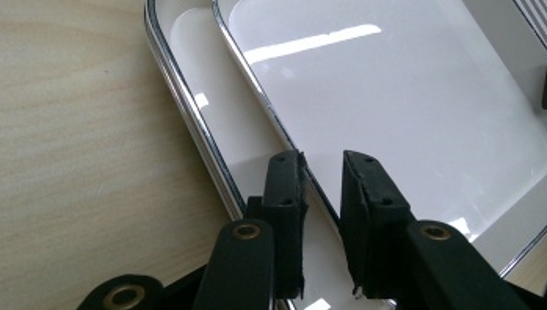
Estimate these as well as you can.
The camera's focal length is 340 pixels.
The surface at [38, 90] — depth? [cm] 11 cm
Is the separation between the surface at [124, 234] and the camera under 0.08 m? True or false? false
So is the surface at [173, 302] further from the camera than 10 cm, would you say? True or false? false
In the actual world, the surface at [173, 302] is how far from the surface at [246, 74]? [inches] 3 in
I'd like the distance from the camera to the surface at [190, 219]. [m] 0.11 m
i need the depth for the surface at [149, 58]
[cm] 13 cm
